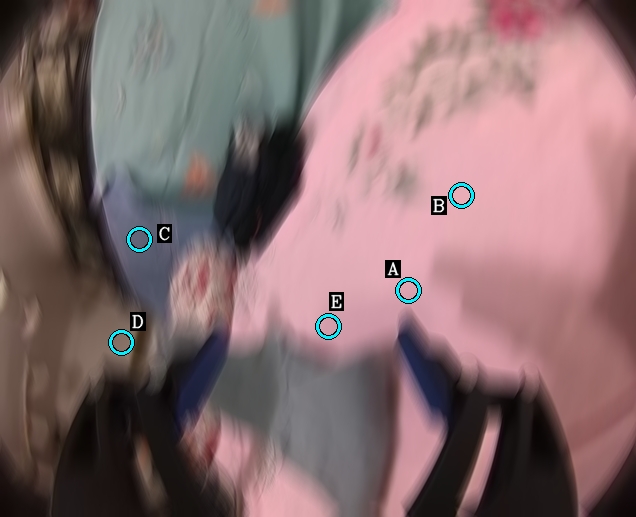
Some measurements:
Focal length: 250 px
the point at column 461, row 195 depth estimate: 161 millimeters
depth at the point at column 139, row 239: 901 millimeters
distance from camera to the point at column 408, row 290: 187 millimeters
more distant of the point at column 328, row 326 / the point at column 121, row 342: the point at column 121, row 342
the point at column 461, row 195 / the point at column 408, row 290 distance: 88 millimeters
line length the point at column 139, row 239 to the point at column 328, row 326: 1036 millimeters
